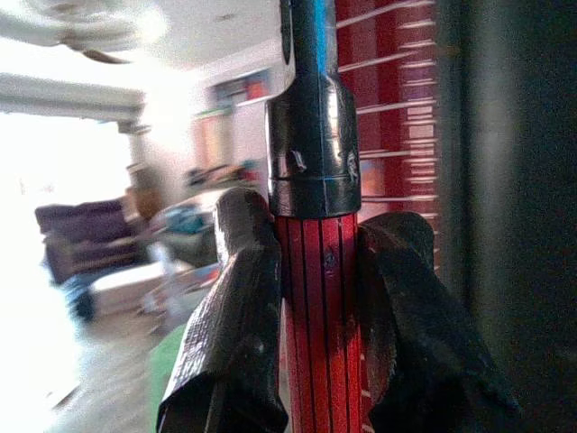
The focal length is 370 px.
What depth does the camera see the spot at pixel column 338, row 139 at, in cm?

8.1 cm

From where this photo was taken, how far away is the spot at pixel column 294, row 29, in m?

0.077 m

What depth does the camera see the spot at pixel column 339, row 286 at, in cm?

8.6 cm

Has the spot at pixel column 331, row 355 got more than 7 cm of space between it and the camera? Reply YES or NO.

YES

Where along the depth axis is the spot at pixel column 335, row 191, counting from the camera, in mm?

81 mm

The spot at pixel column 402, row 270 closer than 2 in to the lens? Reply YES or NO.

NO

